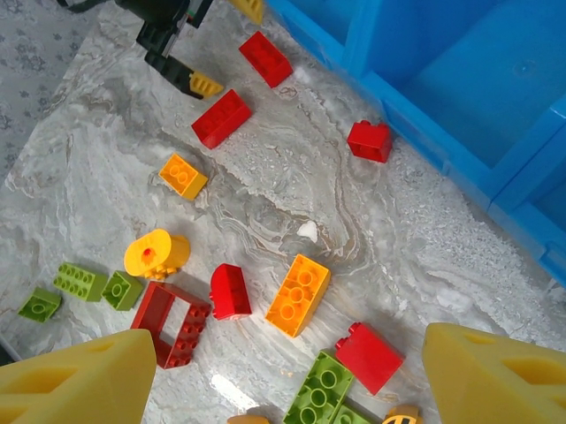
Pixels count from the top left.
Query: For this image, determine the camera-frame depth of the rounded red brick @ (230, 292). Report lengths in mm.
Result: 305 millimeters.
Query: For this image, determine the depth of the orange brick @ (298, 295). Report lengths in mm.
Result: 292 millimeters.
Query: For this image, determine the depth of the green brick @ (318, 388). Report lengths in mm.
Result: 269 millimeters.
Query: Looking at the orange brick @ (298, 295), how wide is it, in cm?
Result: 3.6 centimeters.
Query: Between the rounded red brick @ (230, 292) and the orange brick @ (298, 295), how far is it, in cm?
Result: 6.1 centimeters.
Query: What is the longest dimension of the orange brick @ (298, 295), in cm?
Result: 6.4 centimeters.
